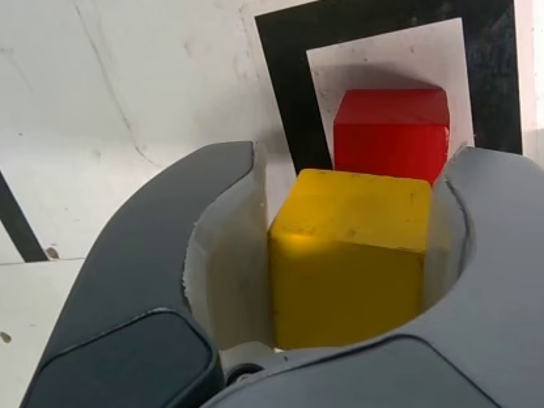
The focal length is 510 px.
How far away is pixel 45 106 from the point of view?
0.258 meters

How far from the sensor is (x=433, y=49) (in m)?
0.200

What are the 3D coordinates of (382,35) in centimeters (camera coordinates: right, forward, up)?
(4.4, 20.2, 6.7)

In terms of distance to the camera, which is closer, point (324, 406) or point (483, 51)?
point (324, 406)

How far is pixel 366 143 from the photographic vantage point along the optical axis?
183 mm

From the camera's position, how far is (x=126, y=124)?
251mm

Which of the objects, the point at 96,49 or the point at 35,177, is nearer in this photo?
the point at 96,49

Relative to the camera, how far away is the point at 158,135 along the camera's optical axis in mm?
250

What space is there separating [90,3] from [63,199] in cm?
11.3

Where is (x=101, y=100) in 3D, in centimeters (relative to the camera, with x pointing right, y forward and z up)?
(-8.4, 24.8, 5.1)

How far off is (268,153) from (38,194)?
0.142 m

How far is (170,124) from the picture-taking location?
245 millimetres

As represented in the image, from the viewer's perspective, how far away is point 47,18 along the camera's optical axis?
23.3cm

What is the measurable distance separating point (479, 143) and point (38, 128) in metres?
0.217

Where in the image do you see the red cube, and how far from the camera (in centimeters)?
(391, 134), 18.0 centimeters

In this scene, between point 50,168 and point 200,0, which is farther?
point 50,168

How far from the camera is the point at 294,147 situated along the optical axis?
0.235m

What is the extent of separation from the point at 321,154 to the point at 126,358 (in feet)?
0.575

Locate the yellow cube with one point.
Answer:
[348,258]
